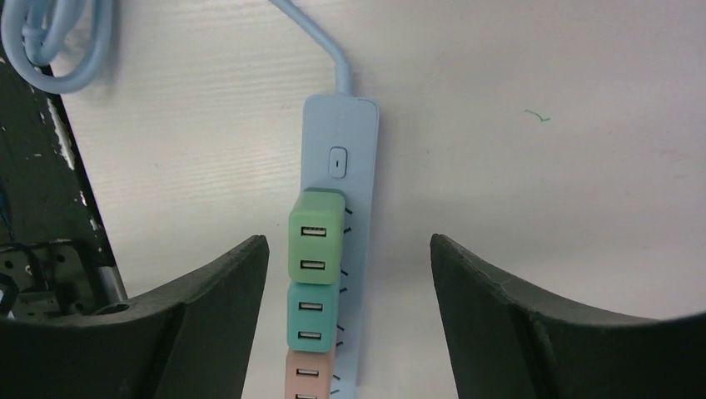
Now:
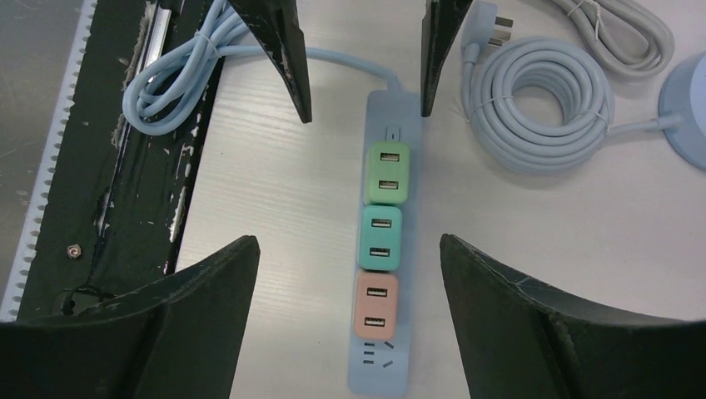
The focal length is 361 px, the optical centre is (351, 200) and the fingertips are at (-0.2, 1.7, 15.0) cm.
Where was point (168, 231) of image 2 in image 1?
[63, 158]
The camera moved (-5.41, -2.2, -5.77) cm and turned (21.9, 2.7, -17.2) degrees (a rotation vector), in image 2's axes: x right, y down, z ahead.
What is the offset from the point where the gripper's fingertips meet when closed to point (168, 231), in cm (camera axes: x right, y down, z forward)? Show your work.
In image 1: (63, 158)
Lens distortion: small
Corrected for the turn = (63, 158) rotated by (-21.9, -2.7, 17.2) degrees = (45, 207)
Disparity in x = 45 - 168 = -123 px
Pixels from centre = 45 - 351 = -306 px
Depth = (focal length · move right - pixels from centre · move ahead) / disparity = (361 · (-5.41) - (-306) · (-5.77)) / (-123) = (-1953.01 - 1765.62) / (-123) = -3718.63 / (-123) = 30.2 cm
Right of the camera = (x - centre x) · depth / focal length = (168 - 351) · 30.2 / 361 = -15.3 cm
Down from the camera = (y - centre y) · depth / focal length = (231 - 200) · 30.2 / 361 = 2.6 cm
From the fingertips = (right, down, depth) - fingertips = (-15.3, 2.6, 30.2) - (-0.2, 1.7, 15.0) = (-15.1, 0.9, 15.2) cm
Between the fingers? no
